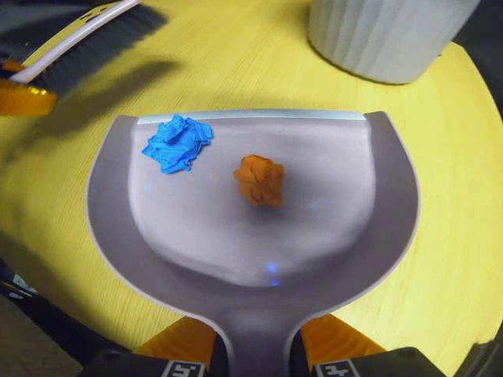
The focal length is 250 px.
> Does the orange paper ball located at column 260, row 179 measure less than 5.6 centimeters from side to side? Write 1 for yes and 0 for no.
1
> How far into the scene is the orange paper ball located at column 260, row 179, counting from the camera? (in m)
Around 0.17 meters.
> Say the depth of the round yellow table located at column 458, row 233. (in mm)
Estimated at 196 millimeters.
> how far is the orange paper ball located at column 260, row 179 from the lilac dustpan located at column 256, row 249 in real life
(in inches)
About 2 inches, straight-line.
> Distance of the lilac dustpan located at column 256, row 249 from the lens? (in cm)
The depth is 16 centimeters.
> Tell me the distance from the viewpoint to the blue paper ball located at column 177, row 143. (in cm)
Approximately 17 centimeters.
